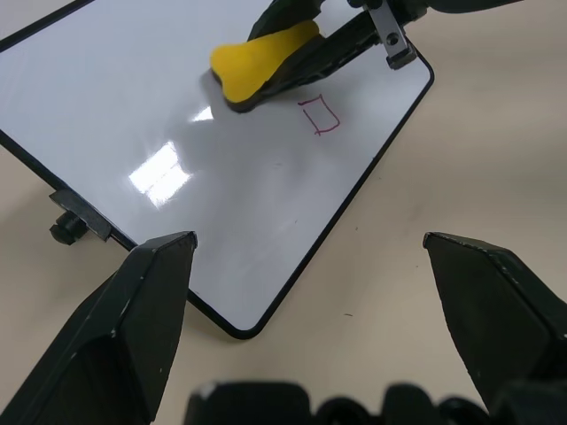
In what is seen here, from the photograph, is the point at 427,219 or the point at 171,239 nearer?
the point at 171,239

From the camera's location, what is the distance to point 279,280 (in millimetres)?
200

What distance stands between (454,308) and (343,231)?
154 millimetres

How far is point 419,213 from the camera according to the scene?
0.252 meters

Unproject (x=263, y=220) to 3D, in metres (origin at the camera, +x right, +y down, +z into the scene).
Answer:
(-0.011, 0.004, 0.204)

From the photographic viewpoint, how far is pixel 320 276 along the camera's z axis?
0.746 feet

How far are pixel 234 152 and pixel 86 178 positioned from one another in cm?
7.9

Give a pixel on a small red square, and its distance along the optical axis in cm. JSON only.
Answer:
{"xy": [319, 114], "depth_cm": 23.7}

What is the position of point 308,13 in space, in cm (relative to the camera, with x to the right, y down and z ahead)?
(1.4, -11.0, 18.9)

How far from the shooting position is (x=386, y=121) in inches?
10.28

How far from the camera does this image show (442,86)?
0.305m

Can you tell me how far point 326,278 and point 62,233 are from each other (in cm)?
15.1

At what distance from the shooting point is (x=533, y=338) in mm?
62

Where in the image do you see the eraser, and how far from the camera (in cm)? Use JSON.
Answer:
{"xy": [262, 66], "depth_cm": 19.4}

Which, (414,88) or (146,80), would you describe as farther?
(414,88)

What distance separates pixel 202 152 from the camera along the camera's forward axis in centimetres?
19.7

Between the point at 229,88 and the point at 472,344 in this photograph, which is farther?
the point at 229,88

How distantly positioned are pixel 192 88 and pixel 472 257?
179mm

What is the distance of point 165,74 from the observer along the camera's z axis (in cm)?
19.9
